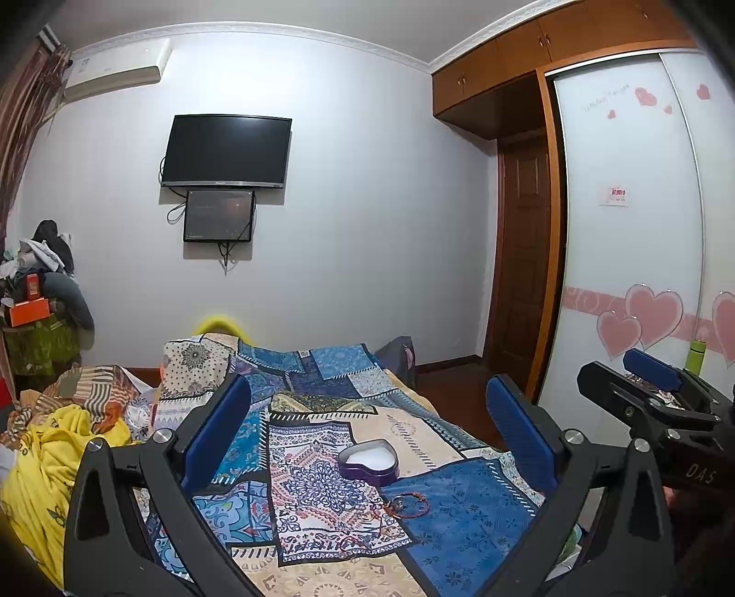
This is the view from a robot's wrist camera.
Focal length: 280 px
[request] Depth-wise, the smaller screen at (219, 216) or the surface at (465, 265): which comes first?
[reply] The smaller screen at (219, 216)
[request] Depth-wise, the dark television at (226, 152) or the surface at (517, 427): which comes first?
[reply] The surface at (517, 427)
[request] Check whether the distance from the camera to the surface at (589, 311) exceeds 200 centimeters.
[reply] No
